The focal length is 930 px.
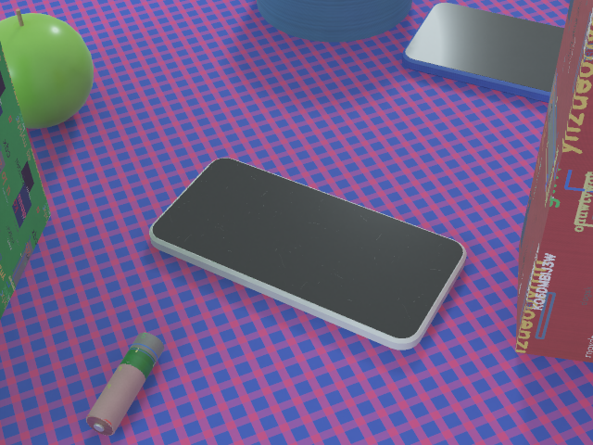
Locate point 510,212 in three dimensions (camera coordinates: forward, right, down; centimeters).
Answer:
(51.5, 11.8, -0.5)

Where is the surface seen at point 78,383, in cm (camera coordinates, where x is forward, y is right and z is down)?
(44.1, -10.3, 7.6)

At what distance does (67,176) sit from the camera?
0.545m

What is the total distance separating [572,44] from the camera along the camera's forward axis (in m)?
0.367

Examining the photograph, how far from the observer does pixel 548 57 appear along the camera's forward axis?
604 mm

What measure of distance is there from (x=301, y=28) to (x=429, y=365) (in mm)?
282

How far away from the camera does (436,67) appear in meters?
0.600

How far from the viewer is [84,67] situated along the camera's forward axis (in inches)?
21.79

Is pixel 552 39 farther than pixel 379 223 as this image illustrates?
Yes

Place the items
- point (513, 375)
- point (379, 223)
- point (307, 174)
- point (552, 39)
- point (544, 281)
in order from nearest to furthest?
point (544, 281) < point (513, 375) < point (379, 223) < point (307, 174) < point (552, 39)

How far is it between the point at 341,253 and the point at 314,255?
0.014 metres

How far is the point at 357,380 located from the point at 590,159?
152 millimetres

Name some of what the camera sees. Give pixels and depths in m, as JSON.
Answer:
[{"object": "phone", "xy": [312, 251], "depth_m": 0.487}]

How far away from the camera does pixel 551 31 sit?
0.625 metres

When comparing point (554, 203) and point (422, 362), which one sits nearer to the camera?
point (554, 203)

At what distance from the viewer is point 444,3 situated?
0.652 m

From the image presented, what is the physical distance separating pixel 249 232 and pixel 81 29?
0.245m

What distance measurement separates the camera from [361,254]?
0.484 meters
